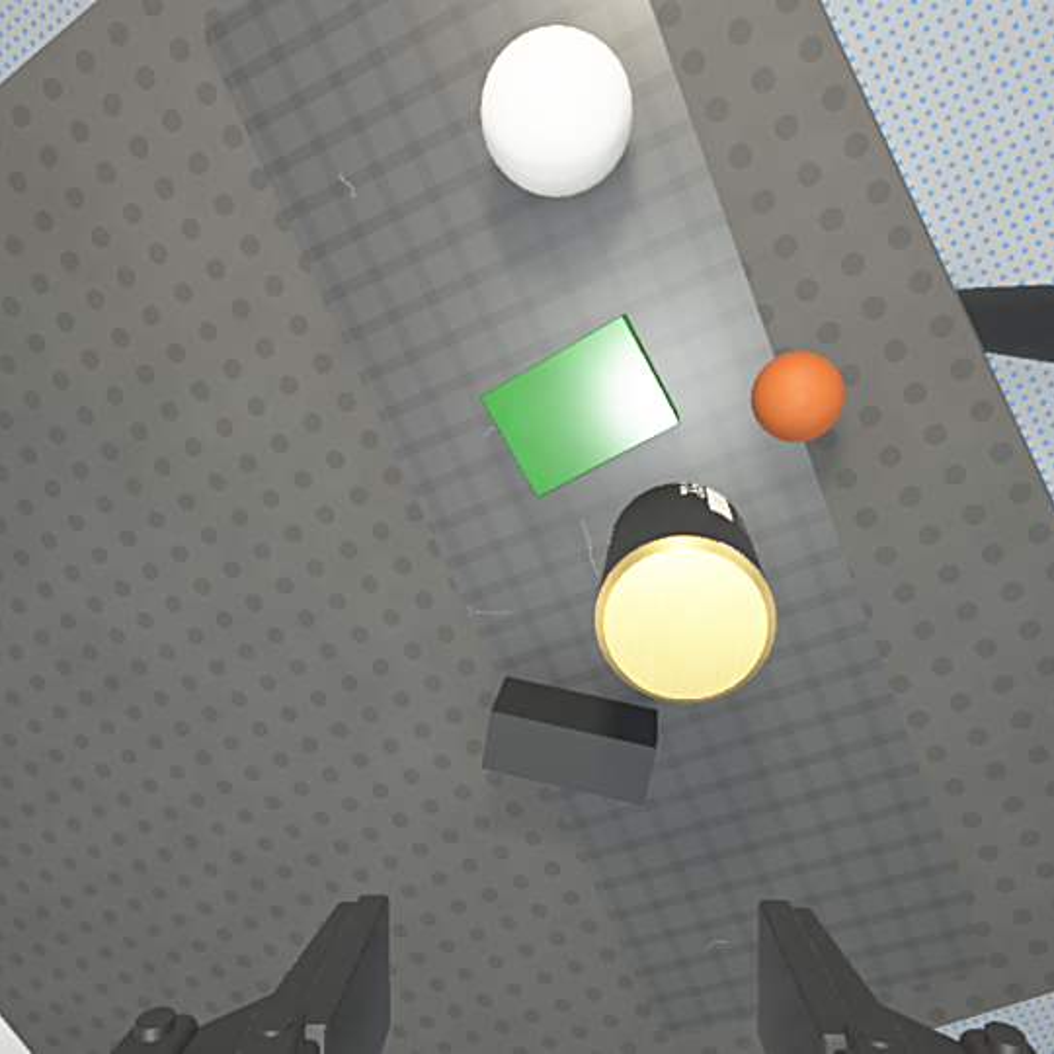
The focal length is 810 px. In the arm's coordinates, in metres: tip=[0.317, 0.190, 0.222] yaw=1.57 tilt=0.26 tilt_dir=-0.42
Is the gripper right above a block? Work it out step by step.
Block: pixel (582, 406)
Where the gripper would land: (624, 573)
Gap right in the picture ≈ -0.024 m
Gap up in the picture ≈ 0.058 m
Picture right, in the arm's axes = (cos(yaw), sin(yaw)) = (cos(1.57), sin(1.57)) = (0.001, 1.000)
Picture up, in the arm's axes = (-sin(yaw), cos(yaw)) = (-1.000, 0.001)
Move = gap right * picture right + gap up * picture up = -0.024 * (0.001, 1.000) + 0.058 * (-1.000, 0.001) = (-0.058, -0.024) m
Goal = tip + move = (0.317, 0.190) + (-0.058, -0.024) = (0.259, 0.166) m
Length of the move = sqrt((-0.058)^2 + (-0.024)^2) = 0.063 m
Lined up (within 0.02 m)? 0.063 >= 0.02, so no
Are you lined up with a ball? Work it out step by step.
Ball: pixel (797, 397)
Where the gripper would land: (624, 573)
Gap right in the picture ≈ 0.074 m
Gap up in the picture ≈ 0.064 m
Picture right, in the arm's axes = (cos(yaw), sin(yaw)) = (cos(1.57), sin(1.57)) = (0.001, 1.000)
Picture up, in the arm's axes = (-sin(yaw), cos(yaw)) = (-1.000, 0.001)
Move = gap right * picture right + gap up * picture up = 0.074 * (0.001, 1.000) + 0.064 * (-1.000, 0.001) = (-0.064, 0.074) m
Goal = tip + move = (0.317, 0.190) + (-0.064, 0.074) = (0.253, 0.264) m
Length of the move = sqrt((-0.064)^2 + 0.074^2) = 0.098 m
Lined up (within 0.02 m)? 0.098 >= 0.02, so no
